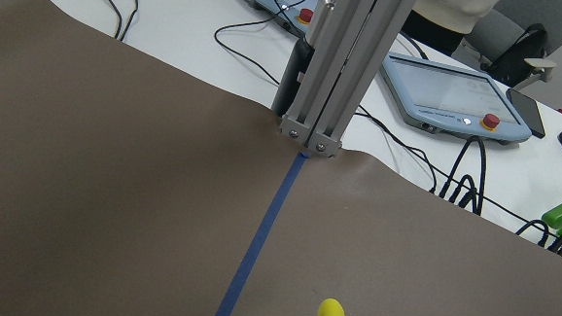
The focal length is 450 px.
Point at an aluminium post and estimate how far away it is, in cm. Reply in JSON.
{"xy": [340, 44], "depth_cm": 42.1}
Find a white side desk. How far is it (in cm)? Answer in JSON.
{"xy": [164, 5], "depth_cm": 81.4}
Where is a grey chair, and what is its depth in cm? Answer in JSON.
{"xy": [544, 15], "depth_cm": 193.0}
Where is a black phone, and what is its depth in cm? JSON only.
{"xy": [526, 112], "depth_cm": 103.8}
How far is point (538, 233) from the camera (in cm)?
69.5
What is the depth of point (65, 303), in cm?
29.8
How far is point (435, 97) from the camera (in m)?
0.883
